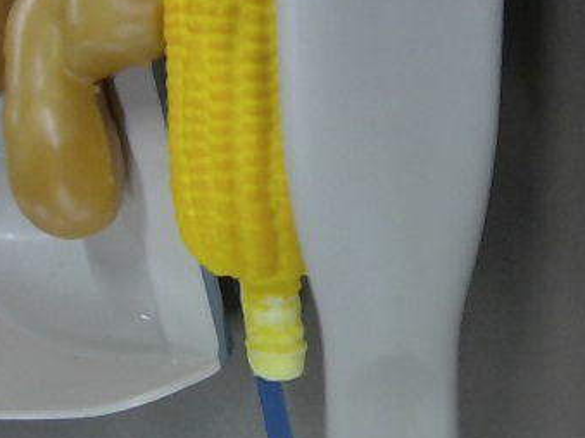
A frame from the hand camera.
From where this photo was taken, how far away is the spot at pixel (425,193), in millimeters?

Roughly 118 millimeters.

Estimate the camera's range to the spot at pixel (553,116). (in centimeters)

It's roughly 19.1 centimeters from the lens.

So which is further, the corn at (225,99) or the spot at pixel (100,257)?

The spot at pixel (100,257) is deeper.

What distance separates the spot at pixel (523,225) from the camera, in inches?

Its depth is about 7.8 inches.

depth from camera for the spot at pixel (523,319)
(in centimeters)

The depth is 20.3 centimeters.

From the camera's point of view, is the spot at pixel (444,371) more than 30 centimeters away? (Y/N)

N.

